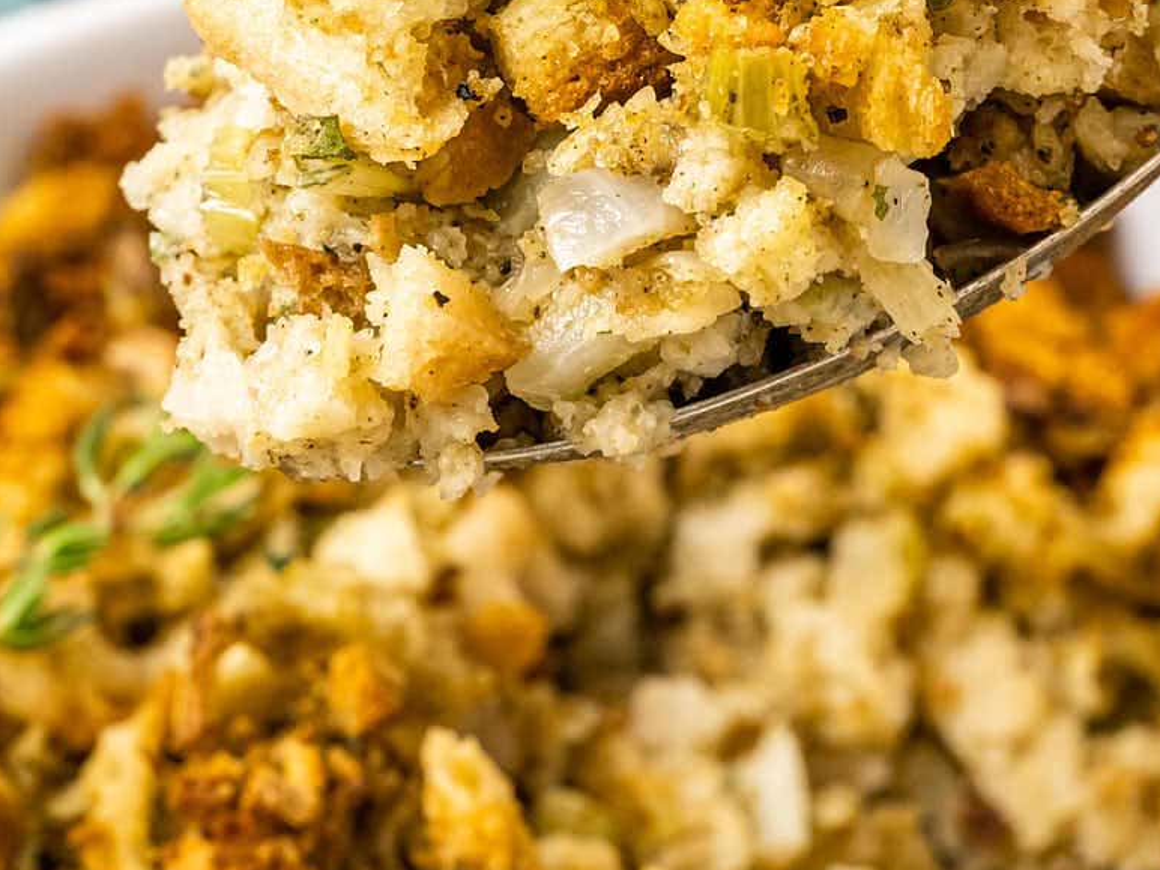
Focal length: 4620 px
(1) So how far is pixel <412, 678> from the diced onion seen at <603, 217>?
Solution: 8.1 centimetres.
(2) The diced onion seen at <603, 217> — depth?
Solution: 34.7 centimetres.
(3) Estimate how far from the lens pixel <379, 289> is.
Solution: 35.0 centimetres.
